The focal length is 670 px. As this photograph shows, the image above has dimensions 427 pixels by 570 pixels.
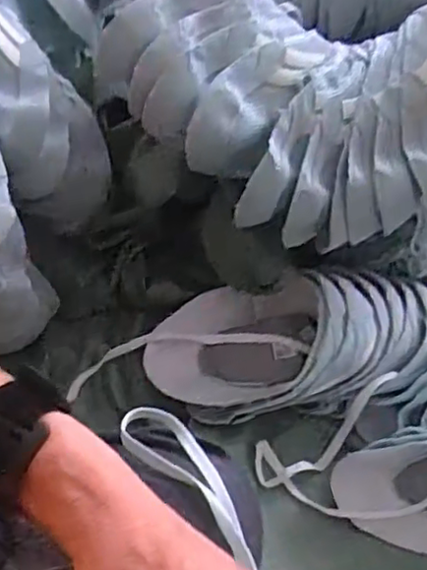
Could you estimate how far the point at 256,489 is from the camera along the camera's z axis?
0.812 metres

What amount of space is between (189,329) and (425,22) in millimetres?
407

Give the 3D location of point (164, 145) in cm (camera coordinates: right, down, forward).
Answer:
(-6.4, -17.0, 85.4)

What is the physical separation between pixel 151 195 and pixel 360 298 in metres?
0.294

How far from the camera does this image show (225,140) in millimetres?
651

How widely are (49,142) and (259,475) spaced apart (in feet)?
1.529

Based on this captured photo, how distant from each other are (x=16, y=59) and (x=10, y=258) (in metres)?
0.225

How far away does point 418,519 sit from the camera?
789 mm

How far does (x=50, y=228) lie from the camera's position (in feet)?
2.933

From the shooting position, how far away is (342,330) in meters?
0.779

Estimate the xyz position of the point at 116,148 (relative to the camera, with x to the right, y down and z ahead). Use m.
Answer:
(-0.128, -0.174, 0.880)

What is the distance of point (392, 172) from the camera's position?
0.698m

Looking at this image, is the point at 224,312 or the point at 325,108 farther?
the point at 224,312

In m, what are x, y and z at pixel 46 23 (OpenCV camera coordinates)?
(-0.228, -0.349, 0.927)

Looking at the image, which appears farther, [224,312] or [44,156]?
[224,312]

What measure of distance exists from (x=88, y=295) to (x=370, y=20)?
46.3 cm

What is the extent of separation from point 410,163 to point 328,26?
20.0 cm

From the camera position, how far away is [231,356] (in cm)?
82.3

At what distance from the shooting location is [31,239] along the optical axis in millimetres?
893

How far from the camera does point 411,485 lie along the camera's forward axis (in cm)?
79.1
